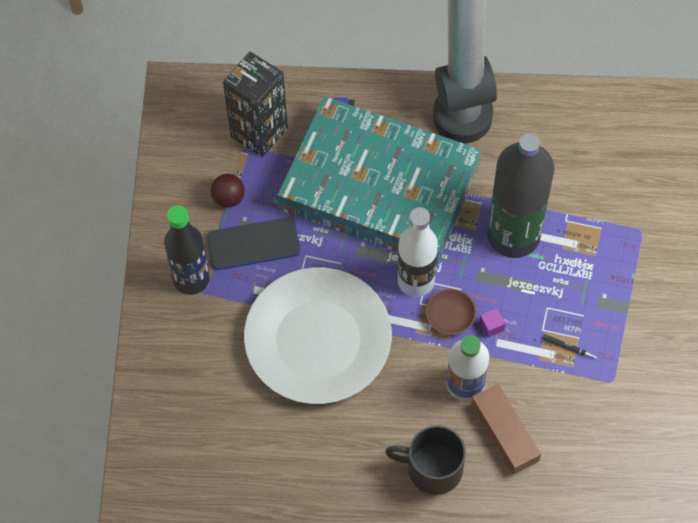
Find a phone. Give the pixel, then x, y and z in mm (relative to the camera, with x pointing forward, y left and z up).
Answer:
(253, 243), at (2908, 156, 29)

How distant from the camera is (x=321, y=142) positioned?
2933mm

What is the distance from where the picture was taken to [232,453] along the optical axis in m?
2.77

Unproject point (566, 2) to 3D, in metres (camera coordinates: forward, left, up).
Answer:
(4.175, -0.510, 0.608)

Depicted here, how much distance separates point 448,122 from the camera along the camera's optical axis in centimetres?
297.1

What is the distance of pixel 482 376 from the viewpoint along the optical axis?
8.929 feet

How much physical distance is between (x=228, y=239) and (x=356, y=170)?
0.24 m

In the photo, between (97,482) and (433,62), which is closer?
(97,482)

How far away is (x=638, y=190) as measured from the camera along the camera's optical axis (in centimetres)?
295.4

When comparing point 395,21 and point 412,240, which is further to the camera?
point 395,21

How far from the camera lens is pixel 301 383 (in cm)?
280.4

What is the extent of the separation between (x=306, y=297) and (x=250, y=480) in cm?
31.6

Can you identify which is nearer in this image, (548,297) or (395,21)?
(548,297)

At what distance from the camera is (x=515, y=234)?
2821mm

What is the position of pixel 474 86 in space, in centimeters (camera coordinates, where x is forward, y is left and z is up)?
(287.4, -20.2, 28.2)

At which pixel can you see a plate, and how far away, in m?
(318, 336), 2.843 m

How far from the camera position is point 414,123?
301.1 cm

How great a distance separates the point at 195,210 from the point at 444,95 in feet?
1.48

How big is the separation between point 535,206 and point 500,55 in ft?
4.70
